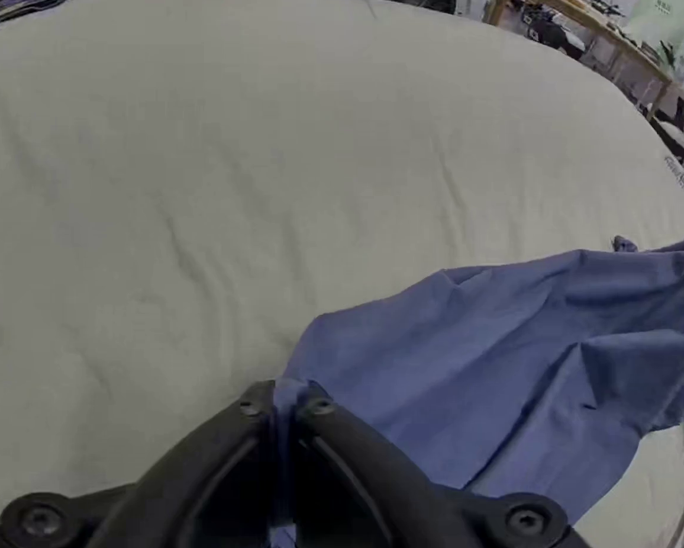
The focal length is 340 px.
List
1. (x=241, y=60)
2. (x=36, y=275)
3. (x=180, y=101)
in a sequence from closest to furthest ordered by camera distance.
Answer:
1. (x=36, y=275)
2. (x=180, y=101)
3. (x=241, y=60)

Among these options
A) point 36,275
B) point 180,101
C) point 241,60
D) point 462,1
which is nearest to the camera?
point 36,275

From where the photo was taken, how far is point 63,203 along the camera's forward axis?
0.194m

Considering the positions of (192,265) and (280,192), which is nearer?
(192,265)

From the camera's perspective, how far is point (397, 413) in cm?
17.3

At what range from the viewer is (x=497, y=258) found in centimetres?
27.2

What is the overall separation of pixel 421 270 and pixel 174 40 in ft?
1.442

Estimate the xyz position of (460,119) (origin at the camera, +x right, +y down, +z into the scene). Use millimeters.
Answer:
(152, -181, 372)

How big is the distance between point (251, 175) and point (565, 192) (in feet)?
1.192

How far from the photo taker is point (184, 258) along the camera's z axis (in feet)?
0.669

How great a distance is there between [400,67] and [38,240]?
0.478 metres

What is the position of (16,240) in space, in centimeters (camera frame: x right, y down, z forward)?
(-23.7, -1.7, 16.7)

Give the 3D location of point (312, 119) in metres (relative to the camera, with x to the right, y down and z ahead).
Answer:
(-0.026, -0.150, 0.306)

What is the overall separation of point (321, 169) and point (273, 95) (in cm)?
12.0

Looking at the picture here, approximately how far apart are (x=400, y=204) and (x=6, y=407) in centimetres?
32.0

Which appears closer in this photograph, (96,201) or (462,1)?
(96,201)

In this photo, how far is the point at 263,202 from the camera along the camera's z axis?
0.793ft

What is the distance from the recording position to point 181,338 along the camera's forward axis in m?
0.180

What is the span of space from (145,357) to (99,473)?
2.93 inches

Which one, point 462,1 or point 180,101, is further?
point 462,1

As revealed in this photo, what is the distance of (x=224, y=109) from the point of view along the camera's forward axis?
287mm

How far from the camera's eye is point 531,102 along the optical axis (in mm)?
471

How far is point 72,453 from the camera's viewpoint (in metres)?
0.129
